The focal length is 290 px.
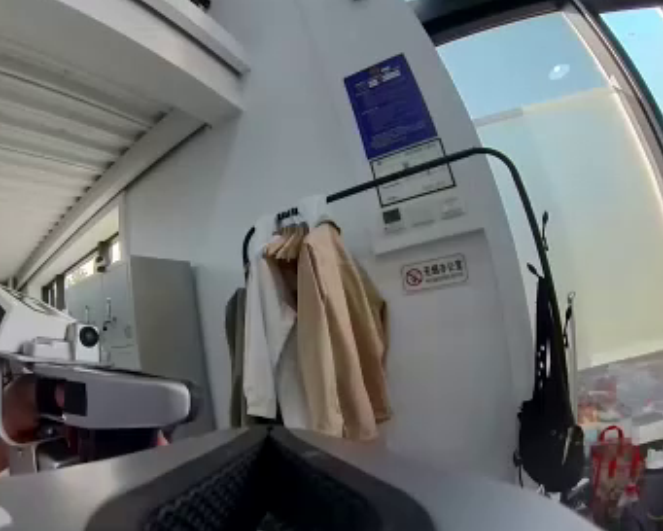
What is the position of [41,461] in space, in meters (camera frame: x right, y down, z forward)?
(-0.193, 0.135, 0.116)

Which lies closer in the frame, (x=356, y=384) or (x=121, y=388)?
(x=121, y=388)

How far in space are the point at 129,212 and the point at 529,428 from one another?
2759mm

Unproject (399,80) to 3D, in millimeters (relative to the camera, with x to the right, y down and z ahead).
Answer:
(320, -814, 1211)

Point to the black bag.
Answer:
(549,424)

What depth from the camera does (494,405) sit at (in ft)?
3.28

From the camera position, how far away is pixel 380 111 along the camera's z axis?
1236 mm

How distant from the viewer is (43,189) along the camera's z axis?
6.170 ft

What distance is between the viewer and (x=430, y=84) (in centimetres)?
116.0

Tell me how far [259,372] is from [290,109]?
4.222 feet

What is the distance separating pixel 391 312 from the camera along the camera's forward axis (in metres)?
1.20

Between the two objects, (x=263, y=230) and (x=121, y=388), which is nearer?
(x=121, y=388)

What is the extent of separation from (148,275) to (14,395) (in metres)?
1.38

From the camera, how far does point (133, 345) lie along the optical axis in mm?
1160

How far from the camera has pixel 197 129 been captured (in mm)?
1715

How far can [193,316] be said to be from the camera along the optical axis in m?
1.52

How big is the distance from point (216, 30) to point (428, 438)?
229.1 centimetres
